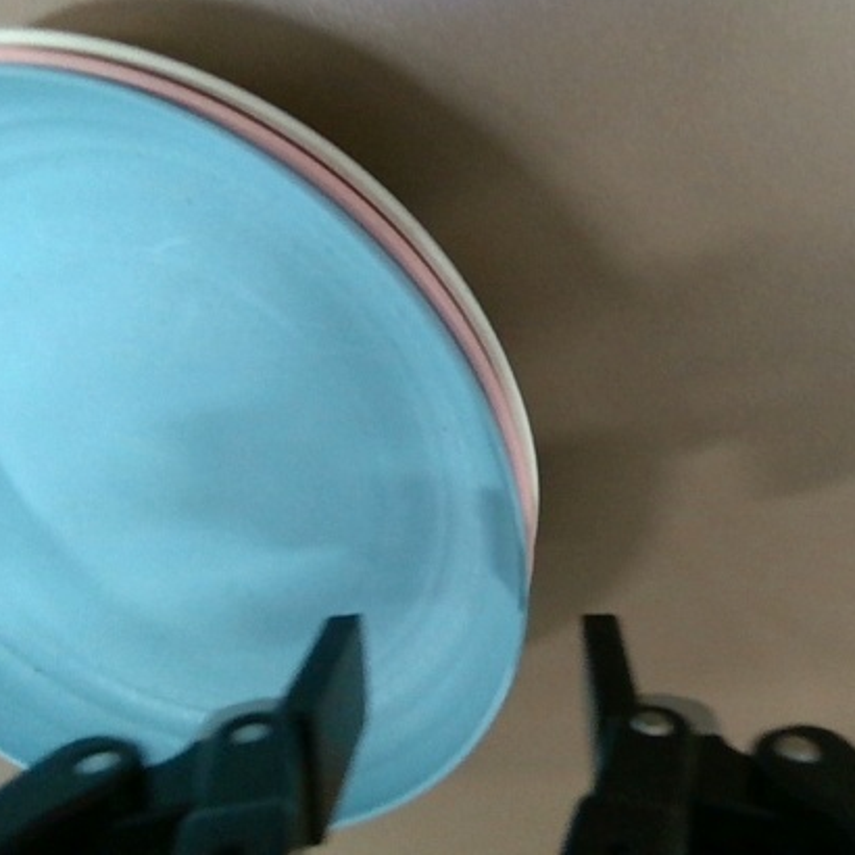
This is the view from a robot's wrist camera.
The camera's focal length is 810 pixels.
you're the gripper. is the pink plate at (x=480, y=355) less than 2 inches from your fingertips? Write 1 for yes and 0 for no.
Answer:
0
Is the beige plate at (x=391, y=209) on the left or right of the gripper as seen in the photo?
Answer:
left
